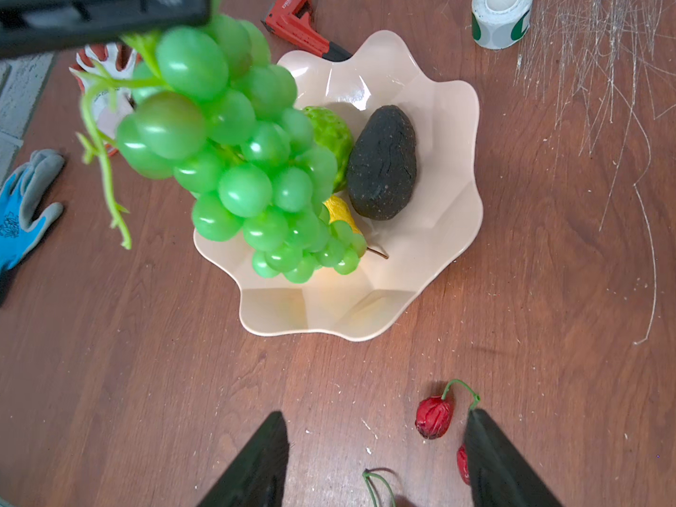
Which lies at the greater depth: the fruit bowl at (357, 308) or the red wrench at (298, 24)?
the red wrench
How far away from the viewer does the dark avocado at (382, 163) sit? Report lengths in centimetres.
approximately 24.9 centimetres
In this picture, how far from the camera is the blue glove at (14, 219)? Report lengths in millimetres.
approximately 463 millimetres
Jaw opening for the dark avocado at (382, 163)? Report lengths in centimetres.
approximately 5.6 centimetres
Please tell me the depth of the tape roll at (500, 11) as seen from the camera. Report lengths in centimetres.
approximately 29.3 centimetres
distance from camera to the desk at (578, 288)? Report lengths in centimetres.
approximately 24.6 centimetres
